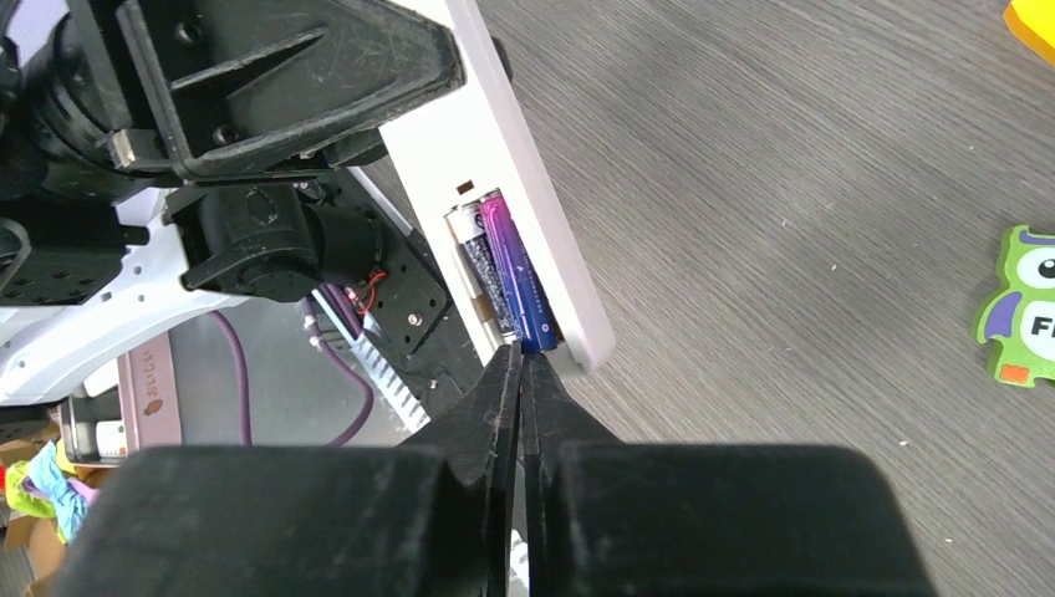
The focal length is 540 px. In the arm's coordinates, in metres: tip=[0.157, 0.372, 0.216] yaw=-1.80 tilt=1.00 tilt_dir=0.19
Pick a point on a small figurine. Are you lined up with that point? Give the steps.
Small figurine: at (1017, 317)
Where the gripper would land if lowered straight down: (706, 328)
Gap right in the image ~ 0.137 m
Gap up in the image ~ 0.009 m
Image right, in the arm's axes = (cos(yaw), sin(yaw)) = (cos(-1.80), sin(-1.80)) = (-0.227, -0.974)
Image up, in the arm's axes = (-sin(yaw), cos(yaw)) = (0.974, -0.227)
Move = gap right * image right + gap up * image up = 0.137 * (-0.227, -0.974) + 0.009 * (0.974, -0.227) = (-0.022, -0.135) m
New position = tip + move = (0.157, 0.372) + (-0.022, -0.135) = (0.135, 0.237) m
Length of the move = sqrt((-0.022)**2 + (-0.135)**2) = 0.137 m
Lined up (within 0.02 m)? 0.137 >= 0.02, so no
